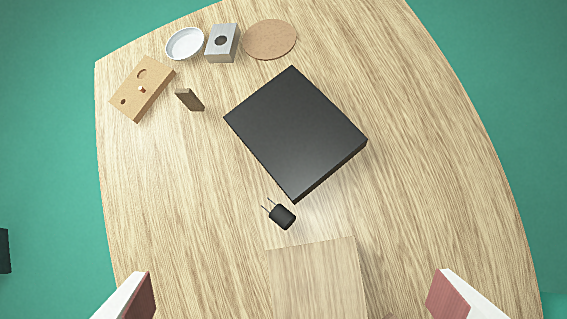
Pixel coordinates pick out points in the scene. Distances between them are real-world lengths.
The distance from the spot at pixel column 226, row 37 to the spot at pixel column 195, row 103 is 0.128 metres.
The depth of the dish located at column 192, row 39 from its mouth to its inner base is 0.013 metres.
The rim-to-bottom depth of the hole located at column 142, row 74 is 0.005 metres.
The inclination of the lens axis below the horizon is 71°.
